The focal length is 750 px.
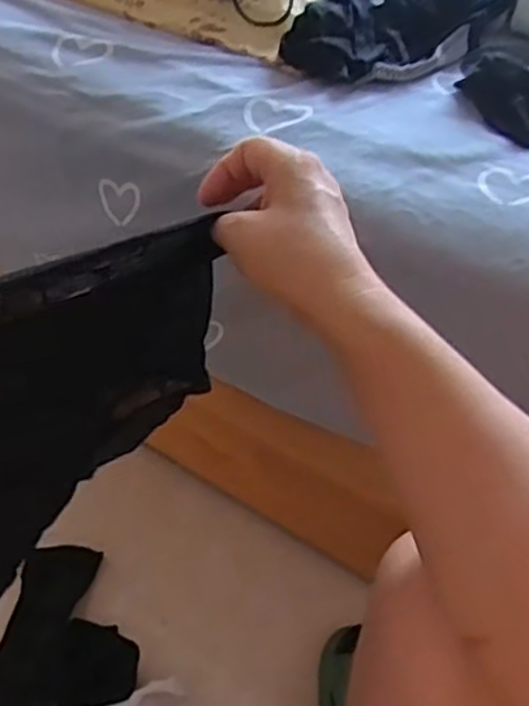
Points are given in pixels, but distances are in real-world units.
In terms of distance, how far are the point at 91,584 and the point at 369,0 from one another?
645 millimetres

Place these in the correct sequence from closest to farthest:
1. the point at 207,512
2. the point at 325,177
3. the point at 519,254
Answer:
the point at 325,177 → the point at 519,254 → the point at 207,512

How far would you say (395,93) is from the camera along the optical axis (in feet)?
2.042

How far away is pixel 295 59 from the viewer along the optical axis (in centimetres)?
63.8

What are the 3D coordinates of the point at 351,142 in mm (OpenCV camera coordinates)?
(64, -157, 564)

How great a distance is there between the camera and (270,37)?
0.653 metres

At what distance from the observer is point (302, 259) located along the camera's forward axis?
14.14 inches

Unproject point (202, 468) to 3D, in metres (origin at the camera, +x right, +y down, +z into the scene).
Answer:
(-0.075, 0.139, 0.892)

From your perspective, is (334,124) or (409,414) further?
(334,124)

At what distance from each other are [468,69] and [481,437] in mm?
395

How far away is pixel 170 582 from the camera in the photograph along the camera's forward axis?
0.816 m

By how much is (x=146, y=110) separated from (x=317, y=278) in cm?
31.9

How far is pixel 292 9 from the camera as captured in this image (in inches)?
25.99

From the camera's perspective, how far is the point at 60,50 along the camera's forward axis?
64.1 centimetres

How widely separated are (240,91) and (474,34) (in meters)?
0.221

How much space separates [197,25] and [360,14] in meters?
0.144

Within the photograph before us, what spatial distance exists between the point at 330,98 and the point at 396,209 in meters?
0.141

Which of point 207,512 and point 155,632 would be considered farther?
point 207,512

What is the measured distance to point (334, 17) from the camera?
0.639 meters

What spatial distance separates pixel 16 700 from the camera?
0.707m

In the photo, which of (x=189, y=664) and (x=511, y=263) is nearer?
(x=511, y=263)

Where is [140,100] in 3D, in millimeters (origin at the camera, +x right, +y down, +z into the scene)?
(-101, -205, 607)

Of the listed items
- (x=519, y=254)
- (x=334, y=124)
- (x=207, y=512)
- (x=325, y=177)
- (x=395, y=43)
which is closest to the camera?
(x=325, y=177)
